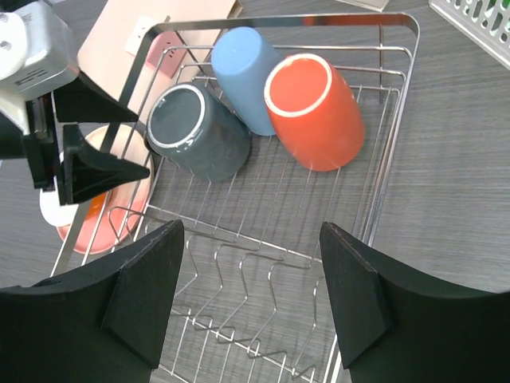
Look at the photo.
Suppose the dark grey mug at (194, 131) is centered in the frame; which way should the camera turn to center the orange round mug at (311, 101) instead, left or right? right
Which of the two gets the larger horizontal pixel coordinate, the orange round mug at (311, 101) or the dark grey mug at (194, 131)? the orange round mug
